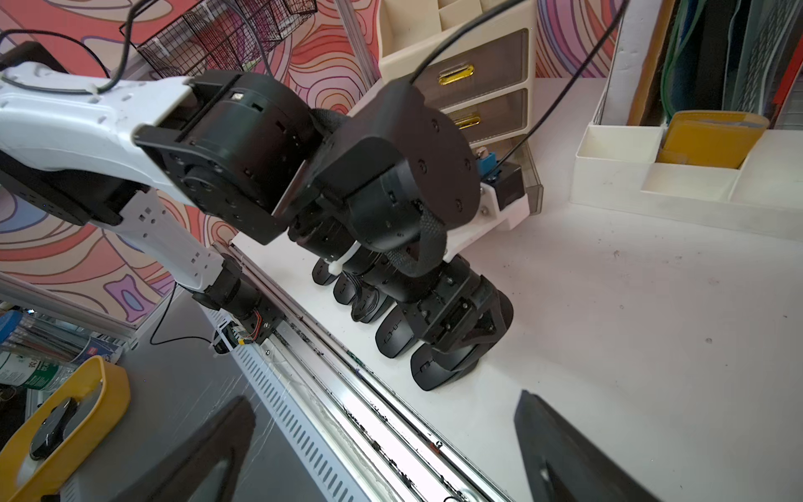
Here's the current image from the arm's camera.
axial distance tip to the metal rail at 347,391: 234 mm
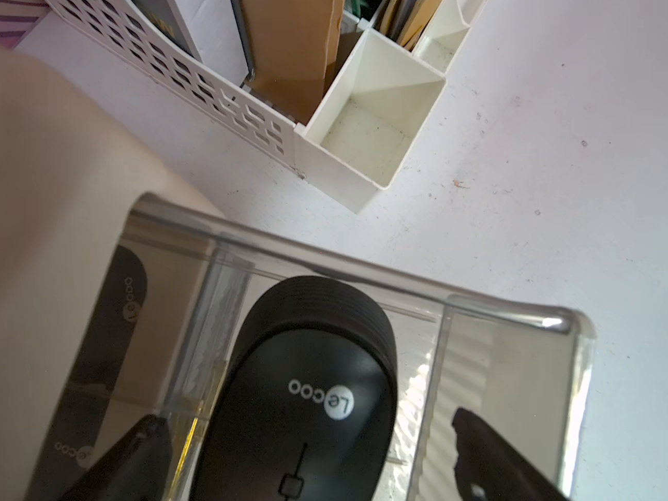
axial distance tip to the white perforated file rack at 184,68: 213 mm
